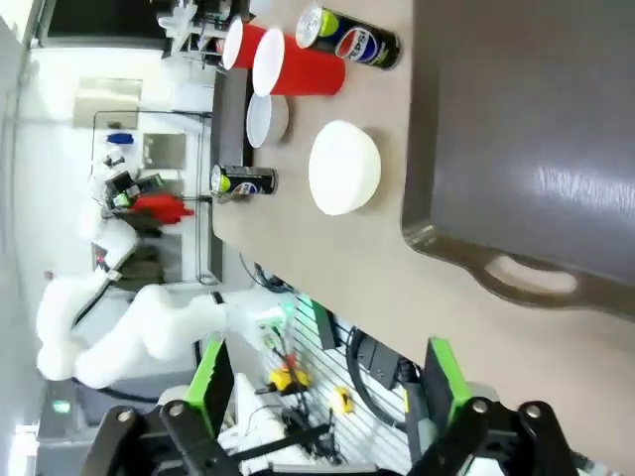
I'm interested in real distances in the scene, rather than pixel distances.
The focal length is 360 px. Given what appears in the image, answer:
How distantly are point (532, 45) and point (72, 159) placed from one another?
4116 mm

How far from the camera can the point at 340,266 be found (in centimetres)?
50.4

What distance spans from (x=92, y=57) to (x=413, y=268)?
417.5 cm

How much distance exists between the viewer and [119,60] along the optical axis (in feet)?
10.18

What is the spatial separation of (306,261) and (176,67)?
3.83 metres

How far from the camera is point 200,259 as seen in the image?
424.7 centimetres

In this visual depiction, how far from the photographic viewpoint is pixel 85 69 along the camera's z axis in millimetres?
2944

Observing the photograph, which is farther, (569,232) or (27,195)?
(27,195)

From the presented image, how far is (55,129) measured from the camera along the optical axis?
9.640 feet

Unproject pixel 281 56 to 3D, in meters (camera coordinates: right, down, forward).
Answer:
(-0.051, -0.233, 0.399)

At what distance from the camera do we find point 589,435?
20.4 cm

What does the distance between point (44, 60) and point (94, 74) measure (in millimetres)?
682

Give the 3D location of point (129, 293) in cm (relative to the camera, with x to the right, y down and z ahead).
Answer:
(-235.1, 57.6, 393.9)

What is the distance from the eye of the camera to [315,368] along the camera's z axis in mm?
881

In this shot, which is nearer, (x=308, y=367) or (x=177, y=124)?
(x=308, y=367)

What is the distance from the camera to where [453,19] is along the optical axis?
29.8 centimetres

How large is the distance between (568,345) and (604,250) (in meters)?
0.08

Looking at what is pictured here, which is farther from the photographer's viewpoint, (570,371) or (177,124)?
(177,124)

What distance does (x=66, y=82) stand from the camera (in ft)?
9.44

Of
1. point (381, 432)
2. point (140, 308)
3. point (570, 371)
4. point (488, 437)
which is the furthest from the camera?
point (140, 308)

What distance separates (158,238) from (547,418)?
14.208 feet

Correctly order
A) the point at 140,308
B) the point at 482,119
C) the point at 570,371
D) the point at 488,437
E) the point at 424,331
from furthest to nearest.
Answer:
the point at 140,308 → the point at 424,331 → the point at 482,119 → the point at 570,371 → the point at 488,437

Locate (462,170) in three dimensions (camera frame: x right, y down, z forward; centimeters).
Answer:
(13.2, -7.1, 31.7)
